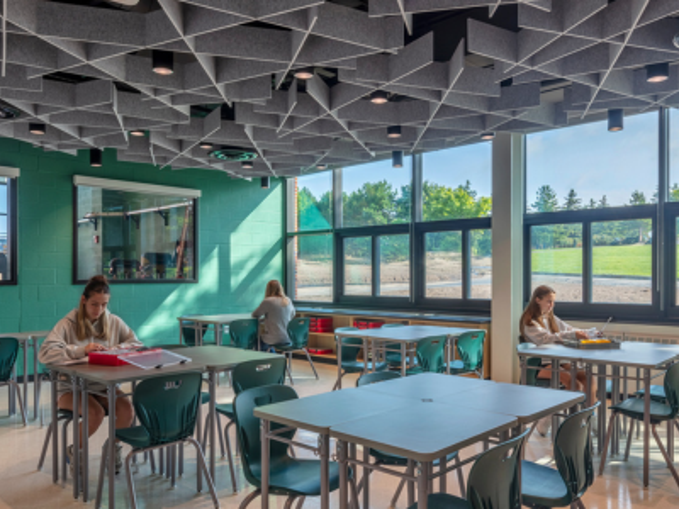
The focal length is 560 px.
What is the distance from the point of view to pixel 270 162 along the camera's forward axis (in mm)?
8298

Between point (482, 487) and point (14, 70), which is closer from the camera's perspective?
point (482, 487)

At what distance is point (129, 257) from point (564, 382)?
6.40m

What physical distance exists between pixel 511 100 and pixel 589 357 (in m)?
2.35

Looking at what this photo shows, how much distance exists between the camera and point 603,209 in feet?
21.4

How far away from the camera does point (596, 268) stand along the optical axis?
6632mm

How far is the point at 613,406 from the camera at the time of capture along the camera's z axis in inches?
160

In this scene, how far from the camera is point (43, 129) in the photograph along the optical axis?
20.3 feet

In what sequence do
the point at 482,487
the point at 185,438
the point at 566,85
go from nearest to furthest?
the point at 482,487 → the point at 185,438 → the point at 566,85

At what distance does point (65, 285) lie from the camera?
311 inches

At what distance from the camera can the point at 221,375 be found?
807 cm

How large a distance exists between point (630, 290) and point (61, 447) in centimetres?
587

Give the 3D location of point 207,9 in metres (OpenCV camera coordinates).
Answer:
(-0.82, -1.54, 3.57)

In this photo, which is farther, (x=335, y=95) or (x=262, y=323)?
(x=262, y=323)

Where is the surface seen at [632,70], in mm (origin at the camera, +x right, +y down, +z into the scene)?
(2483, -1560, 4655)

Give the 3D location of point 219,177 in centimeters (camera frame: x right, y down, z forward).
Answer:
(-201, -131, 964)

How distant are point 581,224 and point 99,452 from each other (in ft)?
18.7

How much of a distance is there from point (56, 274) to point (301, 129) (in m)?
4.13

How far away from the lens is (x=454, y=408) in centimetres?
274

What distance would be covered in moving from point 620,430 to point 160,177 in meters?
7.24

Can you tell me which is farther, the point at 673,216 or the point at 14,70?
the point at 673,216

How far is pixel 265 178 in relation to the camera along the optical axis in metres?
9.62

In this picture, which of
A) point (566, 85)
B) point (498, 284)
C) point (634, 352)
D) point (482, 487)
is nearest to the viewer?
point (482, 487)
